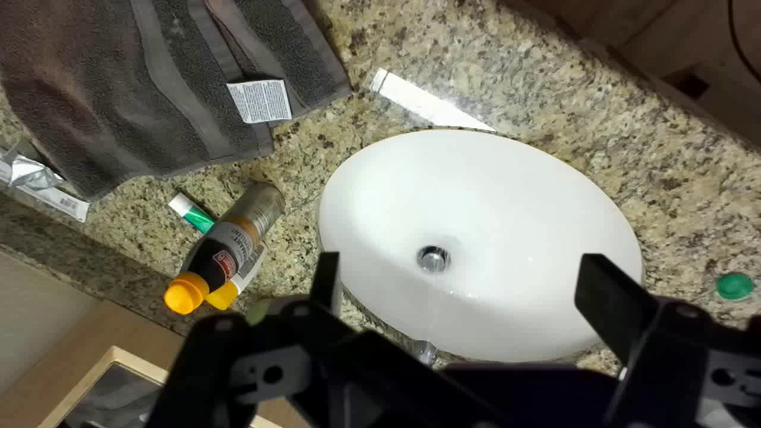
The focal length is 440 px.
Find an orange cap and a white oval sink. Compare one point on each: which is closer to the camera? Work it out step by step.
Orange cap: at (185, 294), depth ≈ 40.3 cm
White oval sink: at (506, 197), depth ≈ 50.4 cm
Depths: 40.3 < 50.4
Closer: orange cap
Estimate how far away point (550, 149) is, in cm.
45.5
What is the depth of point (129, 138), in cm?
52.3
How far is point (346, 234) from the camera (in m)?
0.602
